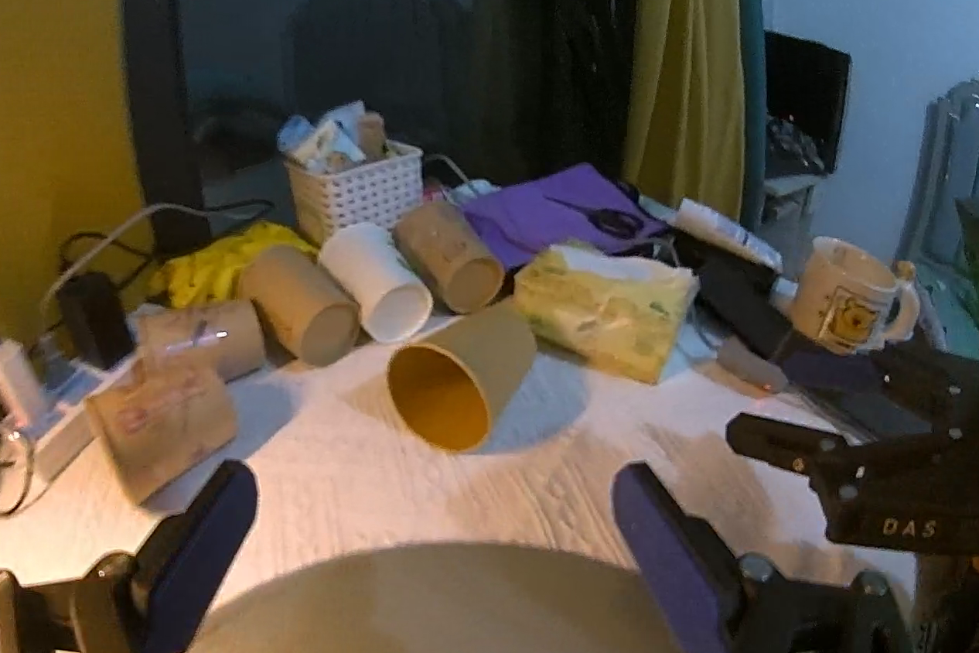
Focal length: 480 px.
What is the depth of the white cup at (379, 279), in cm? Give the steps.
Actual span ≈ 4.4 cm
Opposite edges: (354, 297), (404, 263)
Apparent span = √((404 − 354)² + (297 − 263)²) = 60 px
Distance = focal length × actual span / apparent span = 480 × 4.4 / 60 = 35.2 cm
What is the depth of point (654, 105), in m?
0.815
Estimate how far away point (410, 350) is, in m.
0.264
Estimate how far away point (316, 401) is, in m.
0.310
